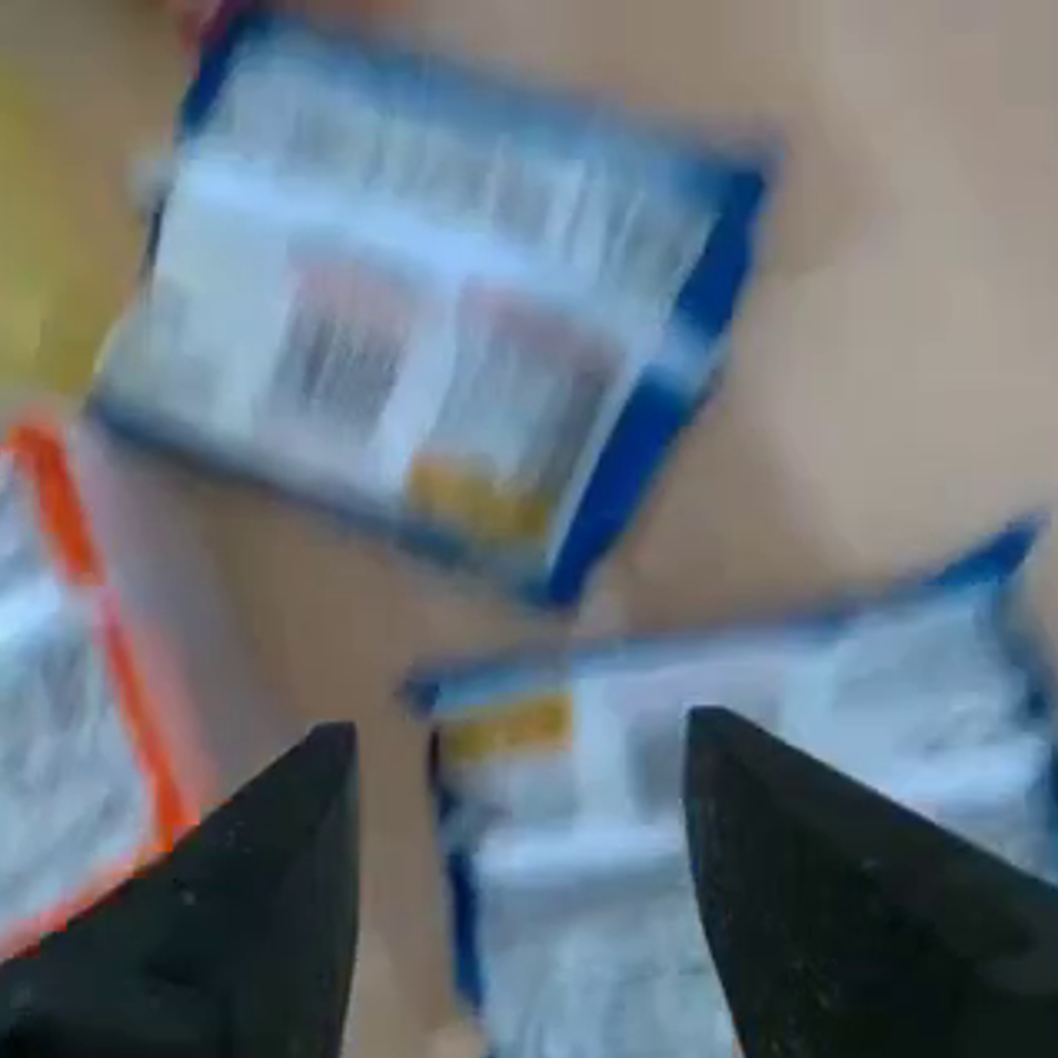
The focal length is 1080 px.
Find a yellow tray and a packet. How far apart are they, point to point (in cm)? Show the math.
Yellow tray: at (8, 231), depth ≈ 25.3 cm
Packet: at (417, 337), depth ≈ 23.8 cm
Difference across the image ≈ 10.1 cm
Depth difference = 25.3 - 23.8 = 1.5 cm
Total distance = √(difference across the image² + depth difference²) = √(10.1² + 1.5²) = 10.2 cm
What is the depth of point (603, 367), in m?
0.233
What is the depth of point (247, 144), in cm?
25.5
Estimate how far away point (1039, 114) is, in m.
0.241
